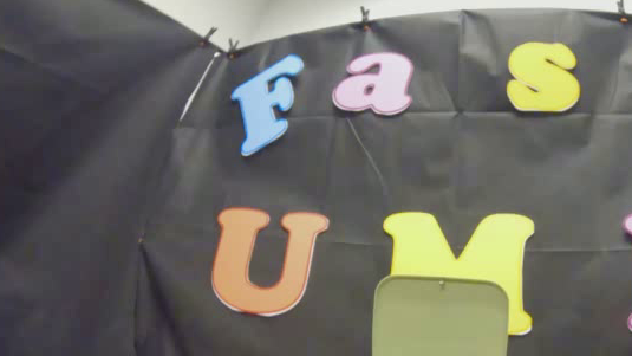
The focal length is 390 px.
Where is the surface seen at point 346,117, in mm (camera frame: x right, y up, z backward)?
(77, 187, -1034)

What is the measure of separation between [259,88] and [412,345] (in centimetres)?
97.2

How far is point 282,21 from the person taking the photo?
1.810m

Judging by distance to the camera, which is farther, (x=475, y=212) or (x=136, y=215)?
(x=136, y=215)

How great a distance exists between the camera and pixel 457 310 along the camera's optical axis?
450 millimetres

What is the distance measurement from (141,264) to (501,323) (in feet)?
3.253

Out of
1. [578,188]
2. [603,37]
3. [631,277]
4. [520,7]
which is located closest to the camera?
[631,277]

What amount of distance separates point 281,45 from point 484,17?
0.659m

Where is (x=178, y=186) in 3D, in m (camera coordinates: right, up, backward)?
(-0.423, -0.009, -1.099)

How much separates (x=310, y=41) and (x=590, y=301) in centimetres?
116.9

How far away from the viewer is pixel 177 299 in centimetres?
95.2

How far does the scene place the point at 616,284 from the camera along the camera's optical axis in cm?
54.6

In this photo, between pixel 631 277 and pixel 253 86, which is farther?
pixel 253 86

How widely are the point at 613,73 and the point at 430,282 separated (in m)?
0.782

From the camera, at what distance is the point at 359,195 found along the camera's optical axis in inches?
36.65

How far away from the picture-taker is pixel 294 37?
1241 millimetres

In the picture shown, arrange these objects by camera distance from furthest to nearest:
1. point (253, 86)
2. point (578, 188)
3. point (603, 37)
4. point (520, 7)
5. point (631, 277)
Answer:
1. point (253, 86)
2. point (520, 7)
3. point (603, 37)
4. point (578, 188)
5. point (631, 277)

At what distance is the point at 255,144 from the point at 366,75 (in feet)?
1.253

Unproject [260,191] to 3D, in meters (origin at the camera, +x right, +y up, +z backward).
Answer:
(-0.152, -0.035, -1.020)

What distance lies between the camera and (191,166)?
3.675 feet

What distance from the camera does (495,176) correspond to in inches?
31.31

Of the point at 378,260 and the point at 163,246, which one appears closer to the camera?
the point at 378,260

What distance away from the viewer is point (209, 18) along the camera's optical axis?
160.8 cm
